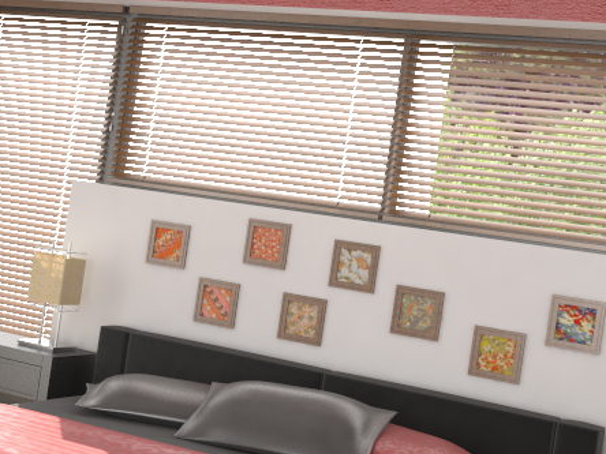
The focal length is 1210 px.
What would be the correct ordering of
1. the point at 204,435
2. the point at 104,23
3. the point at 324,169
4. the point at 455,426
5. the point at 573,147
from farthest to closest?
the point at 104,23, the point at 324,169, the point at 573,147, the point at 455,426, the point at 204,435

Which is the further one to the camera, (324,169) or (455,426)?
(324,169)

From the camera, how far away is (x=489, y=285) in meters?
4.92

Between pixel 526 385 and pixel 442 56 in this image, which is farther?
pixel 442 56

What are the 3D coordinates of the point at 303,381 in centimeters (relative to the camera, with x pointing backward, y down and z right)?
(-500, 63, 0)

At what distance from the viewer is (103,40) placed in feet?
19.6

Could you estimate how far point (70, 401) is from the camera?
4.80 meters

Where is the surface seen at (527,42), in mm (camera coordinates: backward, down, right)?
(-5202, -771, 929)

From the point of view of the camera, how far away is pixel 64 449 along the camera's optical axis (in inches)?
145

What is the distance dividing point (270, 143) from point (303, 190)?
27cm

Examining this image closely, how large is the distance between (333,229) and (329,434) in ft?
3.70

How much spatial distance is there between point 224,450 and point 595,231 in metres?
1.80

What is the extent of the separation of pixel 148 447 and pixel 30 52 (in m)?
2.87

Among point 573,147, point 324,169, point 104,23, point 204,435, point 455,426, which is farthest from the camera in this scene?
point 104,23

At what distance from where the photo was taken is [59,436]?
396 centimetres

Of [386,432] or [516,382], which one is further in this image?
[516,382]

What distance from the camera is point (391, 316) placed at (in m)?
5.07

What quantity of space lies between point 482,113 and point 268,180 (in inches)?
39.9

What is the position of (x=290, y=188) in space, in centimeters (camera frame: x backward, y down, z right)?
(-557, -18, -6)

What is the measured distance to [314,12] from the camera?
549 centimetres

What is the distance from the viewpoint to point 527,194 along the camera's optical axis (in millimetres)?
5175

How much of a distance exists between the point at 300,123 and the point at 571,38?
1.22 m

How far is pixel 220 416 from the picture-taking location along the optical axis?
4.43 meters
